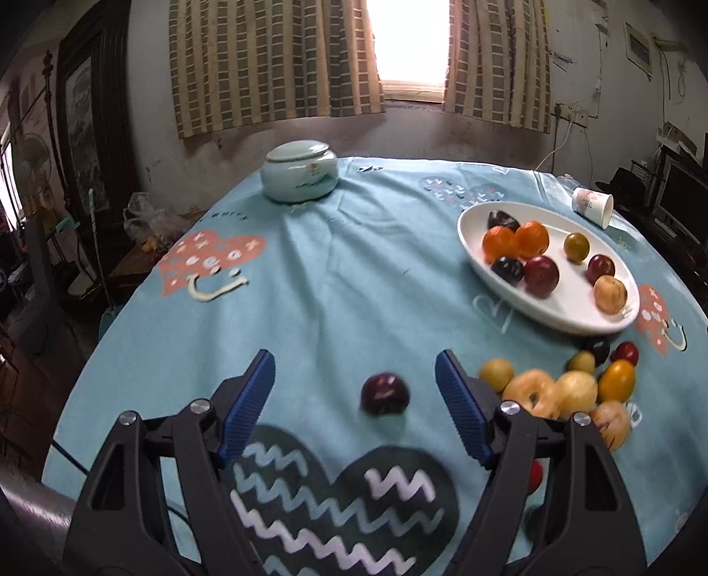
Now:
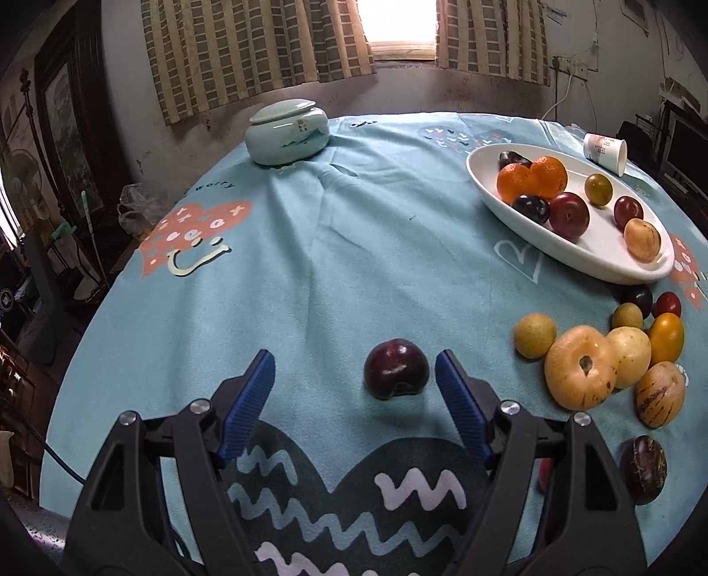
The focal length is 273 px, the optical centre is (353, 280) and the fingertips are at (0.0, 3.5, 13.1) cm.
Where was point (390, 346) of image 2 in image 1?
[382, 376]
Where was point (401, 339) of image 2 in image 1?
[390, 372]
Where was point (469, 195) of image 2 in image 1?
[457, 251]
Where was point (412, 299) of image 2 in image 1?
[400, 341]
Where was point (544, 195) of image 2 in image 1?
[523, 255]
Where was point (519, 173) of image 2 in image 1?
[502, 237]
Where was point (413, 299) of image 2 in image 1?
[401, 341]
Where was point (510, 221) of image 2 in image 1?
[488, 280]
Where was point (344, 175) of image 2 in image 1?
[350, 223]
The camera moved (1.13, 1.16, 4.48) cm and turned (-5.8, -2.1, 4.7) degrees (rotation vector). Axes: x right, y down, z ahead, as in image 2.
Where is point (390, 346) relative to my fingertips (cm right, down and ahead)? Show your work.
In image 1: (382, 376)
Lens distortion: small
Corrected for the turn = (382, 376) rotated by (5.8, 2.1, -4.7) degrees = (398, 343)
Disparity in x = 398 - 390 = 8 px, too small to triangulate
Depth ≈ 13.1 cm
Right of the camera = (x - centre x) * depth / focal length = (390 - 353) * 13.1 / 273 = 1.8 cm
Down from the camera = (y - centre y) * depth / focal length = (346 - 280) * 13.1 / 273 = 3.2 cm
From the fingertips = (right, down, depth) - fingertips = (1.8, 3.2, 13.1) - (0.0, 3.5, 13.1) = (1.8, -0.3, 0.0) cm
Would the fingertips close on that exact spot? yes
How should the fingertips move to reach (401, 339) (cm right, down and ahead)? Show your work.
In image 1: (390, 372)
Lens distortion: small
Corrected for the turn = (390, 372) rotated by (5.8, 2.1, -4.7) degrees = (405, 339)
Disparity in x = 405 - 401 = 4 px, too small to triangulate
Depth ≈ 13.7 cm
Right of the camera = (x - centre x) * depth / focal length = (401 - 353) * 13.7 / 273 = 2.4 cm
Down from the camera = (y - centre y) * depth / focal length = (339 - 280) * 13.7 / 273 = 3.0 cm
From the fingertips = (right, down, depth) - fingertips = (2.4, 3.0, 13.7) - (0.0, 3.5, 13.1) = (2.4, -0.5, 0.6) cm
Would the fingertips close on that exact spot? maybe
